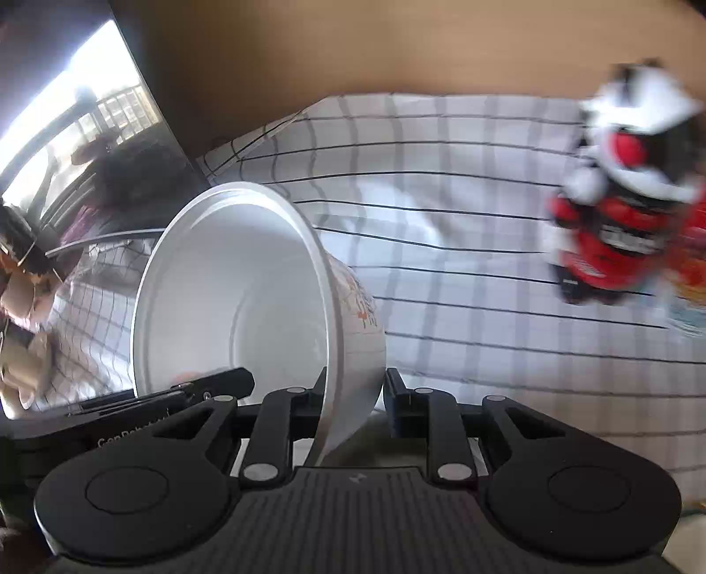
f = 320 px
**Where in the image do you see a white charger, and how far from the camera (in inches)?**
White charger not found

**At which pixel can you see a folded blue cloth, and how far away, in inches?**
Folded blue cloth not visible

